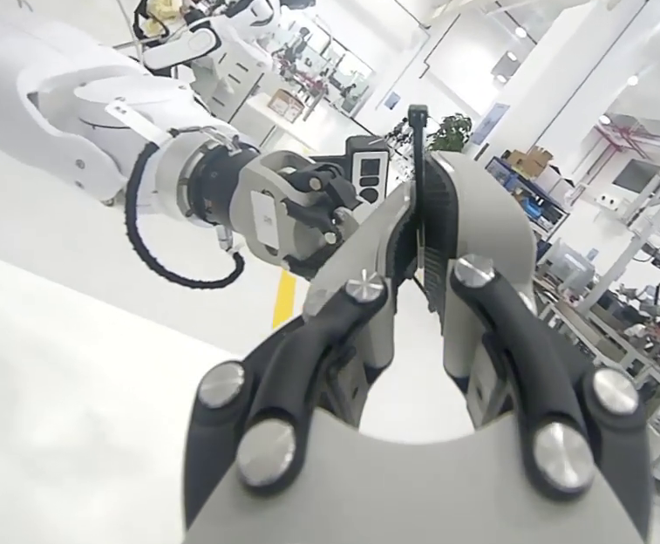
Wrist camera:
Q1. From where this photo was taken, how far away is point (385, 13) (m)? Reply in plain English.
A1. From the lens, point (385, 13) is about 8.78 meters away.

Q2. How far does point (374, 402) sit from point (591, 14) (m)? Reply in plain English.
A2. Point (591, 14) and point (374, 402) are 6.00 meters apart.

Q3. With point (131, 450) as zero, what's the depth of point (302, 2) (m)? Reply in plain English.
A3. Behind point (131, 450), at a greater camera distance, sits point (302, 2), by 1.99 meters.

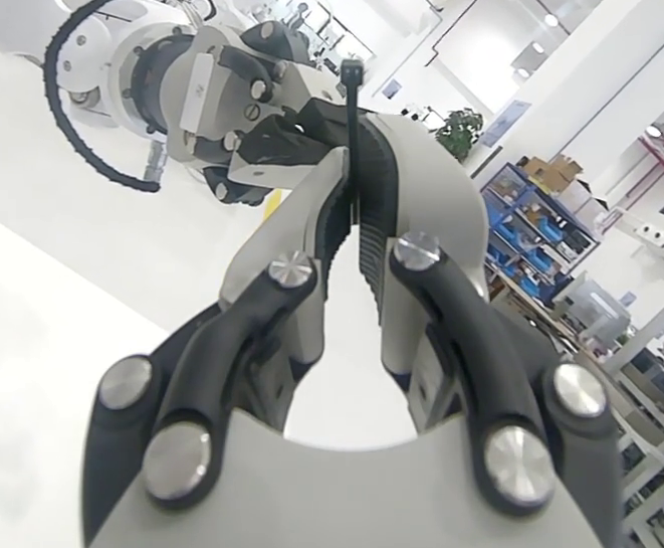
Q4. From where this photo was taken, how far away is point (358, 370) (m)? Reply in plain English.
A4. From the lens, point (358, 370) is about 2.65 meters away.

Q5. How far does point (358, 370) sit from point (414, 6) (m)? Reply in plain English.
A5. Point (414, 6) and point (358, 370) are 9.19 meters apart.

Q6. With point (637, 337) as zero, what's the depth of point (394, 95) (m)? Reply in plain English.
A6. Behind point (637, 337), at a greater camera distance, sits point (394, 95), by 5.59 meters.

